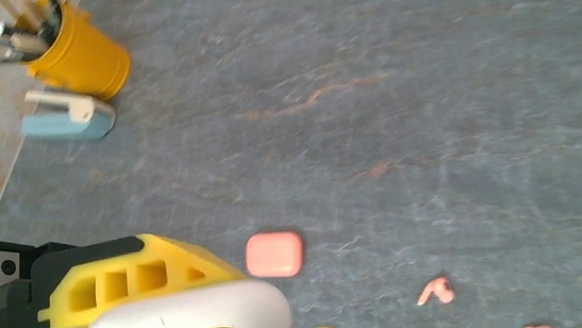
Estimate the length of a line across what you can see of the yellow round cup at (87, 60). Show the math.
Physical size ≈ 11.0 cm
Opposite edges: (55, 41), (125, 82)
Apparent size = √((125 - 55)² + (82 - 41)²) = 81 px
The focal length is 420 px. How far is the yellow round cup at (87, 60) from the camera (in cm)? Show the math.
Distance from the camera = focal length · physical size / apparent size = 420 · 11.0 / 81 = 57.0 cm
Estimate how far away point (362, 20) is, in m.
0.469
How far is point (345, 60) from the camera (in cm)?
46.6
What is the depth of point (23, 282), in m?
0.139
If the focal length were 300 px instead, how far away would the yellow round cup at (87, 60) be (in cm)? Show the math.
Distance from the camera = focal length · physical size / apparent size = 300 · 11.0 / 81 = 40.7 cm
